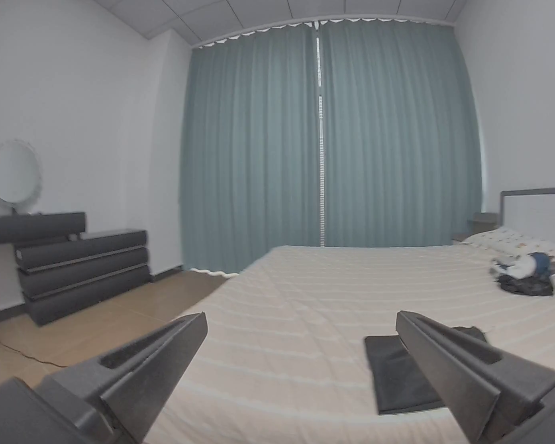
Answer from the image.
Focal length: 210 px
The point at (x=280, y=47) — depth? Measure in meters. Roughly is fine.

1.89

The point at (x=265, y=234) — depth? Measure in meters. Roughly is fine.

2.10

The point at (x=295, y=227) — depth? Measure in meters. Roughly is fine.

2.02

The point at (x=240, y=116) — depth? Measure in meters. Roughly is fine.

2.07

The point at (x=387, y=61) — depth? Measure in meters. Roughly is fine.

1.61

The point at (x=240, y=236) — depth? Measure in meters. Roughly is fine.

2.17

